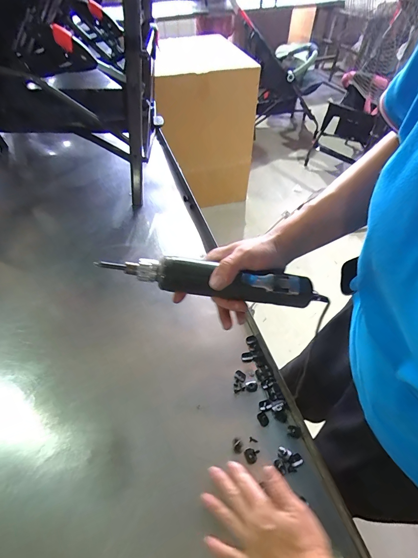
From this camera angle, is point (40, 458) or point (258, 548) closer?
point (258, 548)

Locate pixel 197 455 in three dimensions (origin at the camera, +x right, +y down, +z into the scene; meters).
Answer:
(-0.017, 0.257, 0.438)

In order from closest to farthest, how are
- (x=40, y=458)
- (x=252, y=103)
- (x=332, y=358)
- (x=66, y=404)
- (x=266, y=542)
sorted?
(x=266, y=542) → (x=40, y=458) → (x=66, y=404) → (x=332, y=358) → (x=252, y=103)

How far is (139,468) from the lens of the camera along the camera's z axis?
428 mm

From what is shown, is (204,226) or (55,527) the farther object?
(204,226)

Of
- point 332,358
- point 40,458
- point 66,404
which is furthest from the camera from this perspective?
point 332,358

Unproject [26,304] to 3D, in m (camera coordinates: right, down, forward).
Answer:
(-0.366, 0.052, 0.603)

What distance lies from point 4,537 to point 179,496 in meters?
0.22

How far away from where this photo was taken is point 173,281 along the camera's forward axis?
12.97 inches

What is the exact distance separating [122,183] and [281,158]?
2.05 m

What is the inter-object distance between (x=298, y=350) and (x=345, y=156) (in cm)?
190.4

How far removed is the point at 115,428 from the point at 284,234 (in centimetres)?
38.6

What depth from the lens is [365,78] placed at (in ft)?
5.90

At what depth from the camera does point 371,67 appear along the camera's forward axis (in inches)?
60.12

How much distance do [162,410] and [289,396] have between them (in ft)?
0.68

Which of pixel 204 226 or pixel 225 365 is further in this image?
pixel 204 226

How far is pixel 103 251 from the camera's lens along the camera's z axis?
2.396 ft

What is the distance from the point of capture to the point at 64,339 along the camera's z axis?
556 millimetres

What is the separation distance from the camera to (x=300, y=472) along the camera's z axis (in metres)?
0.44

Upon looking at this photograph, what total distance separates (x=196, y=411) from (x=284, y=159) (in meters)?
2.52

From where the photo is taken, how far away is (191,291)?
1.116ft

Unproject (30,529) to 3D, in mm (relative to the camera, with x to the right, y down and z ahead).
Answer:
(-226, 317, 380)

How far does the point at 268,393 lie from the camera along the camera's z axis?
0.49m
